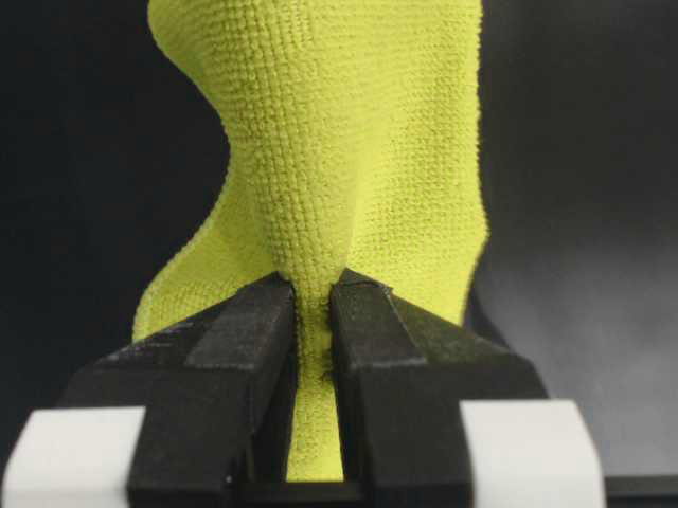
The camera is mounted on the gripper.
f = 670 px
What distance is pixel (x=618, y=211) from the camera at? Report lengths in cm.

Estimated at 28.9 centimetres.

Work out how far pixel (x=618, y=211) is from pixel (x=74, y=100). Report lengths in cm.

Looks like 24.2 centimetres.

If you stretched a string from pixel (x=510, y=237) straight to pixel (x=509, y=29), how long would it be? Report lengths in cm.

~8.8 centimetres

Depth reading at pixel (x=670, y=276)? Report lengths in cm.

Around 29.2 centimetres.

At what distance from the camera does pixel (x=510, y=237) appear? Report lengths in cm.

Pixel (x=510, y=237) sits about 29.6 centimetres away.

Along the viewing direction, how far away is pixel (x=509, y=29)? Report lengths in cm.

27.9 centimetres.

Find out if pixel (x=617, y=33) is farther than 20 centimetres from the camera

Yes.

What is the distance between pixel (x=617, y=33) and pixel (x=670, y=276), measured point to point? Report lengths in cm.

They're about 10.7 centimetres apart.

